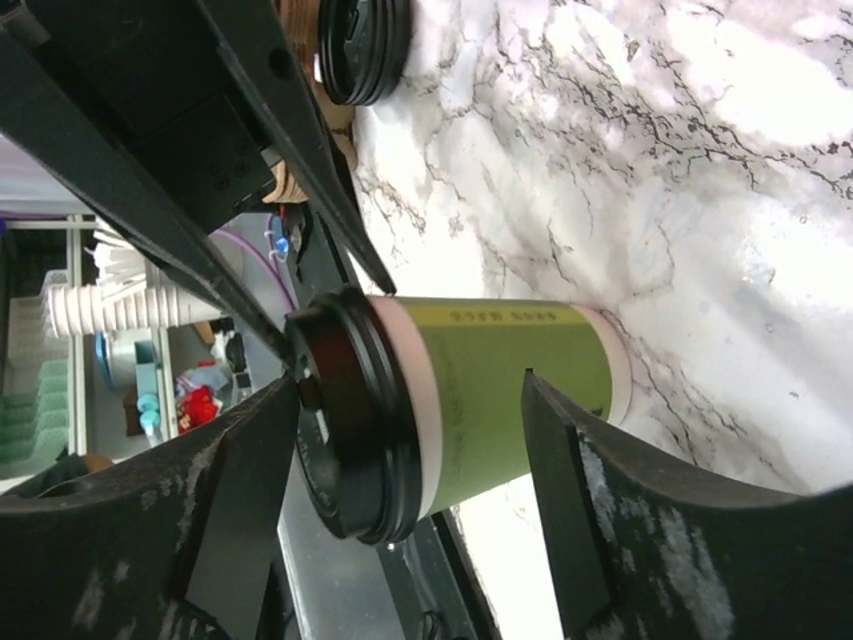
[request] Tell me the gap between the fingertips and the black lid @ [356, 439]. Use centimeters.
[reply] 2.2cm.
